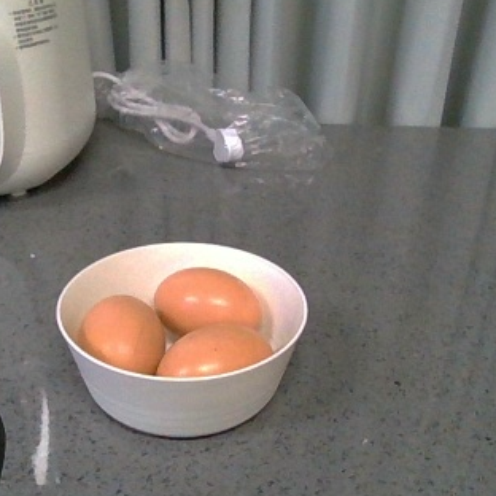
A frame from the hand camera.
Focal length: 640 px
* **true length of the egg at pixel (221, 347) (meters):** 0.048
